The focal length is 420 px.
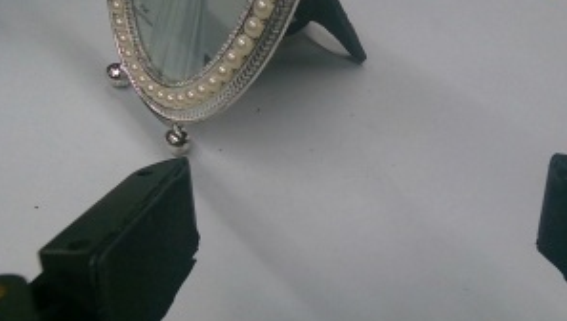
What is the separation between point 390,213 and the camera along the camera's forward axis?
18.3 cm

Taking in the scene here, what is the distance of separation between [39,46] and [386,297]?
22.2cm

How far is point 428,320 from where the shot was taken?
15.4 cm

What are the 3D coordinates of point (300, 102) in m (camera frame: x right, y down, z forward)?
(0.010, -0.031, 0.224)

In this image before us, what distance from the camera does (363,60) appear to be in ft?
0.81

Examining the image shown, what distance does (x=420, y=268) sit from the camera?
167mm

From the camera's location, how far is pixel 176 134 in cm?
19.1

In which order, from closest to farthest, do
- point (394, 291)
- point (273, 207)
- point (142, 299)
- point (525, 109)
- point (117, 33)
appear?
point (142, 299) < point (394, 291) < point (273, 207) < point (117, 33) < point (525, 109)

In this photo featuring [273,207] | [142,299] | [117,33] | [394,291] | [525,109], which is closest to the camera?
[142,299]

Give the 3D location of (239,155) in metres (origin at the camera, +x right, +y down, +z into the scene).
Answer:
(-0.020, -0.002, 0.199)

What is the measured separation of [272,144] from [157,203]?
12.9 cm

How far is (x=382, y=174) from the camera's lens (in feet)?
0.65

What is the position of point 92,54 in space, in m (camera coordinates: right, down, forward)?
(-0.103, -0.058, 0.238)

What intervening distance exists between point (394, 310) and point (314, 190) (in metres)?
0.06

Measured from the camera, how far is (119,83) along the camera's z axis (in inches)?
8.66

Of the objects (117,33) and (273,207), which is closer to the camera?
(273,207)

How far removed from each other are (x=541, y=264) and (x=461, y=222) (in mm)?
38

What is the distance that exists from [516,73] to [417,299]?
176 mm

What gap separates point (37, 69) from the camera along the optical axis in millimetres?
228

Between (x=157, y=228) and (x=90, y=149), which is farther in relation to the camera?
(x=90, y=149)

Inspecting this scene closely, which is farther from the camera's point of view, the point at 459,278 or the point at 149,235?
the point at 459,278

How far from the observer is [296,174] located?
0.19 metres

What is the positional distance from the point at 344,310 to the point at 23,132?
163 millimetres
